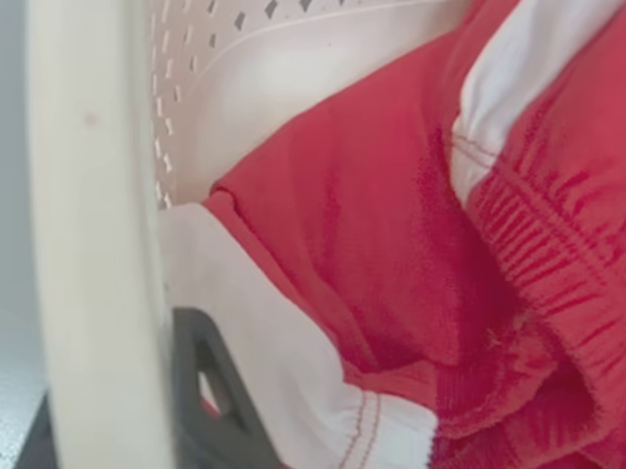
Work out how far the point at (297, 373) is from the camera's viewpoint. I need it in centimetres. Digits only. 15.5
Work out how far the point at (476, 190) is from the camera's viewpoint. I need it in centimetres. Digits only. 17.8
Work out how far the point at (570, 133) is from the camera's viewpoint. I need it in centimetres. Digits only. 16.3
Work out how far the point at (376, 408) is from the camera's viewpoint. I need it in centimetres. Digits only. 15.8
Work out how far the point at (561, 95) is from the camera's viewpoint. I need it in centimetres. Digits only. 16.7
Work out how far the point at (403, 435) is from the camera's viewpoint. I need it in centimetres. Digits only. 15.7
